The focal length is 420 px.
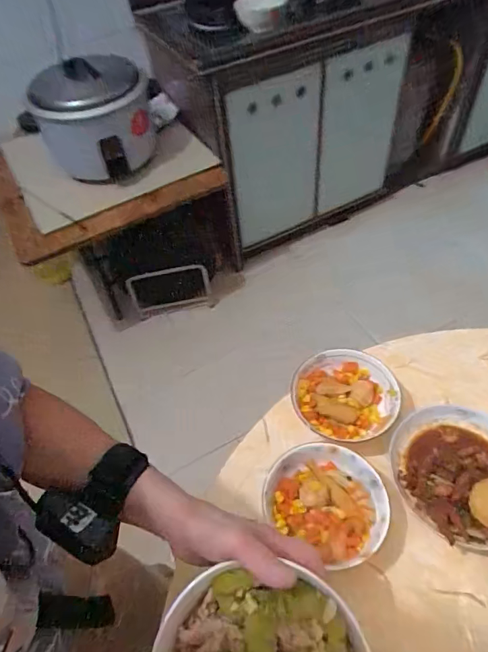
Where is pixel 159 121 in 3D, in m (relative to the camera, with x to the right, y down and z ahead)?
(-0.317, -0.767, 1.582)

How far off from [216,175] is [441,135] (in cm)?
157.2

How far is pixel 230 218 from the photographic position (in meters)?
1.471

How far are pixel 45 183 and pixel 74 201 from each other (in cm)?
10.7

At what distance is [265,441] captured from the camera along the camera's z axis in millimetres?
589

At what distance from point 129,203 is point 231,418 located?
0.896 meters

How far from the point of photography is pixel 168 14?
1287mm

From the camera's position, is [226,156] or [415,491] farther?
[226,156]

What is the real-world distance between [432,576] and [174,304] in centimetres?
141.7

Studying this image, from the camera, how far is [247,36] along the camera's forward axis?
1147 millimetres

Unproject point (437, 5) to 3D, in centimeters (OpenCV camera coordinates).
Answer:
(75.5, -125.0, 165.0)

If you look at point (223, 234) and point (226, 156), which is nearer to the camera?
point (223, 234)

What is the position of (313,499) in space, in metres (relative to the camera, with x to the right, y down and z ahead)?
(0.081, 0.204, 0.497)

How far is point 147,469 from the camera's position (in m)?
0.369

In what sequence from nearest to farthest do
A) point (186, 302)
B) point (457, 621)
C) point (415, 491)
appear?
point (457, 621) → point (415, 491) → point (186, 302)

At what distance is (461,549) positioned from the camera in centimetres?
47.7

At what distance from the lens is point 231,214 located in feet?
4.783

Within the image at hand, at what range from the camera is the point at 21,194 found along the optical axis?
1.425 metres

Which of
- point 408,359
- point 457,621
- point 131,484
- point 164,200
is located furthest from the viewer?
point 164,200

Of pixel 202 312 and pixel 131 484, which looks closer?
pixel 131 484

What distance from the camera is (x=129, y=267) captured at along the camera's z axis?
62.76 inches

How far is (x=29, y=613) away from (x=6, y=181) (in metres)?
1.519

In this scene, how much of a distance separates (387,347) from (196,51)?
45.97 inches
